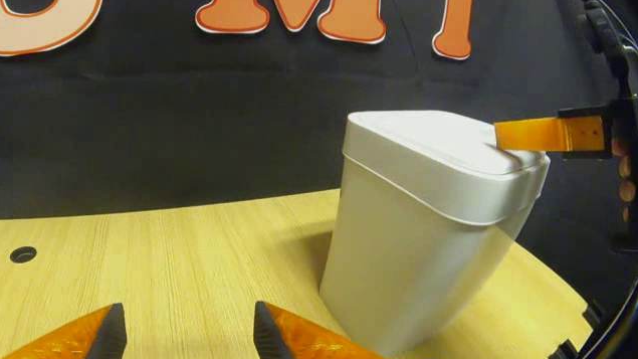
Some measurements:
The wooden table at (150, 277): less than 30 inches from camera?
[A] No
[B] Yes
[B] Yes
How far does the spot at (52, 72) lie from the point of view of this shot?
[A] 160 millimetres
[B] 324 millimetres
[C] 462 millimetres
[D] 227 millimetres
[B] 324 millimetres
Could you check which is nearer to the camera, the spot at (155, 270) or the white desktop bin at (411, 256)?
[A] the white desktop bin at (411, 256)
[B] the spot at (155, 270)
[A] the white desktop bin at (411, 256)
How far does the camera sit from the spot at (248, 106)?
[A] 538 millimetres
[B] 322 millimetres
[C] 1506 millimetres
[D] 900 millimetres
[A] 538 millimetres
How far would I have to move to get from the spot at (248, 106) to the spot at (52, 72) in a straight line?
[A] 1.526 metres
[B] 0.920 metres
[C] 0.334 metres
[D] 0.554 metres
[C] 0.334 metres
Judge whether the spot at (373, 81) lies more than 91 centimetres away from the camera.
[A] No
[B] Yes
[A] No
